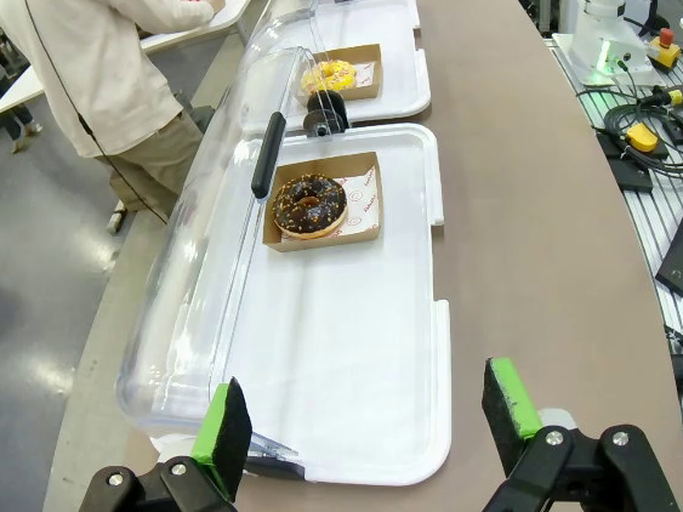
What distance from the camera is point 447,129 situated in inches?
23.85

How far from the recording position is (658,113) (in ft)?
2.368

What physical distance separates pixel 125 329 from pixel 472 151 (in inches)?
60.13

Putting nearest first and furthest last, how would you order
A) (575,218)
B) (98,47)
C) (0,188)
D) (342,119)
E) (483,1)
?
(575,218)
(342,119)
(98,47)
(483,1)
(0,188)

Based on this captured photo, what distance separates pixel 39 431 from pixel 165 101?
143.6 centimetres

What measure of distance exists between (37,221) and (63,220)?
26.9 cm

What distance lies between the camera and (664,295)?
53.8 centimetres

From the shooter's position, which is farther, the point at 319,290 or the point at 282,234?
the point at 282,234

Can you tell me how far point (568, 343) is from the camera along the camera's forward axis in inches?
15.85

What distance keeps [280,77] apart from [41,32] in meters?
0.647

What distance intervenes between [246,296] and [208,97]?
2.208m

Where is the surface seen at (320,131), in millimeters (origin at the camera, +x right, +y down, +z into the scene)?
(-28, -173, 596)

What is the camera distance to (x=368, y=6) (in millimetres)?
866

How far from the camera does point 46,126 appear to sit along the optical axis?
9.353ft

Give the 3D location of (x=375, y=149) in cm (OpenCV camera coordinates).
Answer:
(4.7, -14.6, 59.3)

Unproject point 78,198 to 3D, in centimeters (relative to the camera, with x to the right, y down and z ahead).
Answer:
(-149.2, -32.6, 217.7)

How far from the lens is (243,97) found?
1.358 feet

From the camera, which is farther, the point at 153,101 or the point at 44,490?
the point at 44,490

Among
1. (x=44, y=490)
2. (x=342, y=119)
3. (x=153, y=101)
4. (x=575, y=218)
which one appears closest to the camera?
(x=575, y=218)

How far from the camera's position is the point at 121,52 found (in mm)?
792

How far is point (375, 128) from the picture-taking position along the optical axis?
1.959 ft

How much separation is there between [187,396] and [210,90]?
248.7 cm
